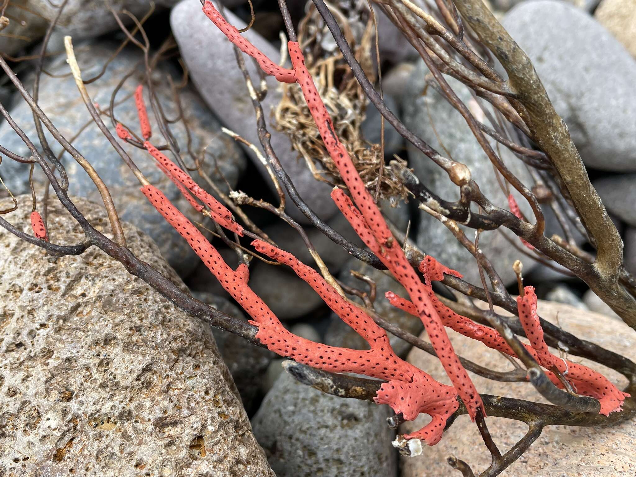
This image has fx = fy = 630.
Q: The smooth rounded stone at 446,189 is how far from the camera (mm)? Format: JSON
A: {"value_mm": 173}
